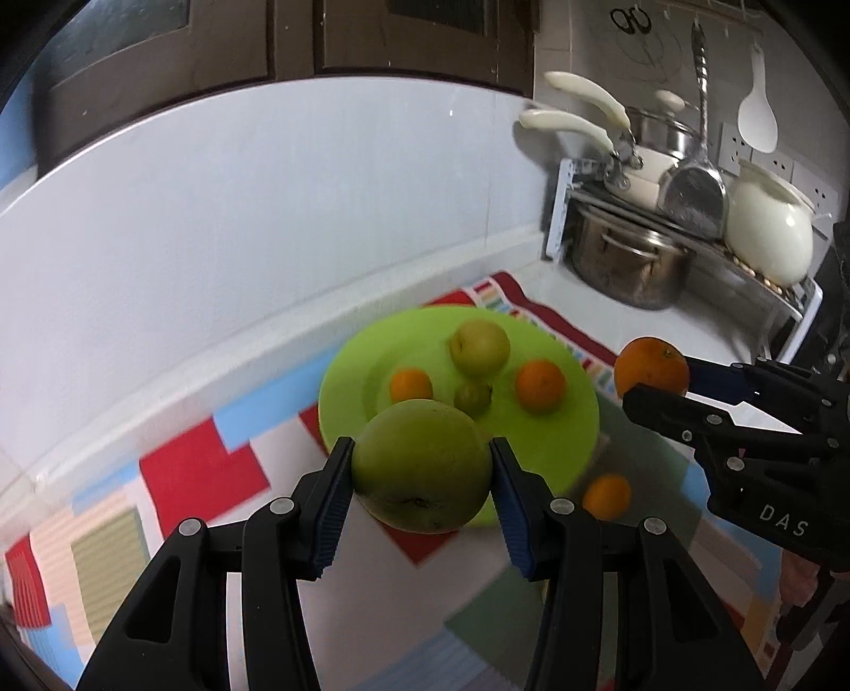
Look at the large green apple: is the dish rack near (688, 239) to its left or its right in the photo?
right
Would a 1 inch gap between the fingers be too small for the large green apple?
yep
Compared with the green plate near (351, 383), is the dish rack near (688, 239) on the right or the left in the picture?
right
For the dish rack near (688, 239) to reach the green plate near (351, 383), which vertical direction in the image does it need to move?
down
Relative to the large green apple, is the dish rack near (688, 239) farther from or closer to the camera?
farther
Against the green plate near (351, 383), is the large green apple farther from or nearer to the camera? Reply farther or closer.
closer
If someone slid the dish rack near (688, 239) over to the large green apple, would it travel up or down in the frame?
down
